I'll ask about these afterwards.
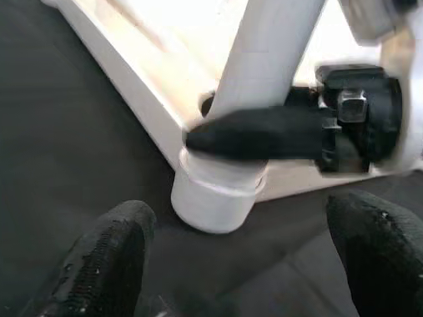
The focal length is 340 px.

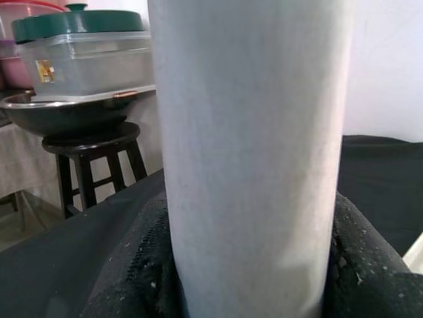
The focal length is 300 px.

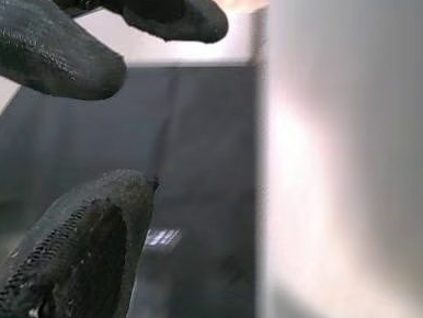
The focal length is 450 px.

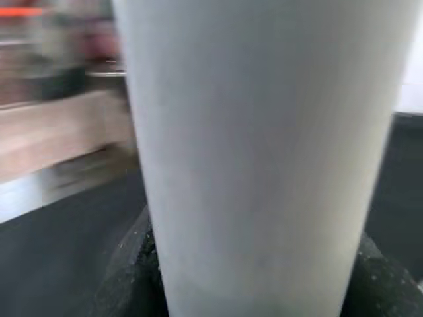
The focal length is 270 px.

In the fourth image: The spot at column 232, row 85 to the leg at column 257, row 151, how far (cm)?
roughly 1.2 cm

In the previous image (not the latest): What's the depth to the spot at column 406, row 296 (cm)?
roughly 7.3 cm

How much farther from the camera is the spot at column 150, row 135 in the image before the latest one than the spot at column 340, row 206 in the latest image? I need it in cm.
30.4 cm

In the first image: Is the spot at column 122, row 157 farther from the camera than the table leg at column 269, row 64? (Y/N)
Y

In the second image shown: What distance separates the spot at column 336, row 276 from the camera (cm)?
roughly 6.2 cm

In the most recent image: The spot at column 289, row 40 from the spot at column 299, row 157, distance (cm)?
roughly 1.9 cm

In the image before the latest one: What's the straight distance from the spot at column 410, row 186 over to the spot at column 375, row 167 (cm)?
roughly 0.6 cm

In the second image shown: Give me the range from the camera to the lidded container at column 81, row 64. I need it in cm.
roughly 73.5 cm

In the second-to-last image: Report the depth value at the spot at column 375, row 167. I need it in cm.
roughly 6.1 cm

